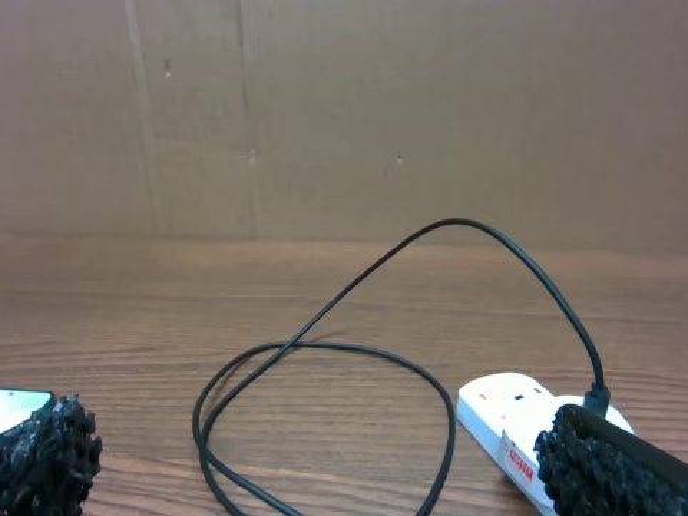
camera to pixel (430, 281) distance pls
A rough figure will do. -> 53 cm.
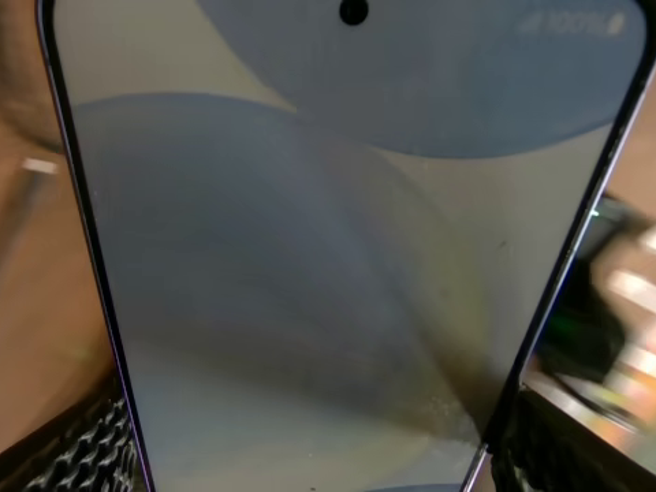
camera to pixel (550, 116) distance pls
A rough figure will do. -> 6 cm.
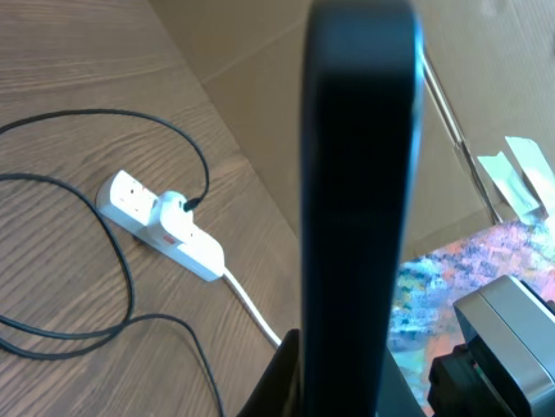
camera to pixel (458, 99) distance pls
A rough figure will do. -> 86 cm.
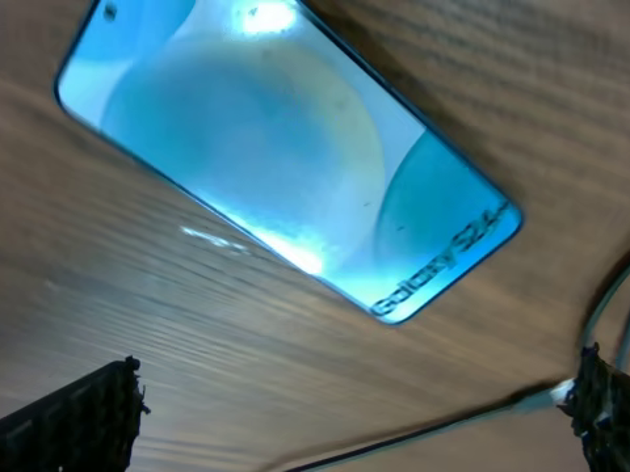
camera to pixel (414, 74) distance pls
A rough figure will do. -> 14 cm.
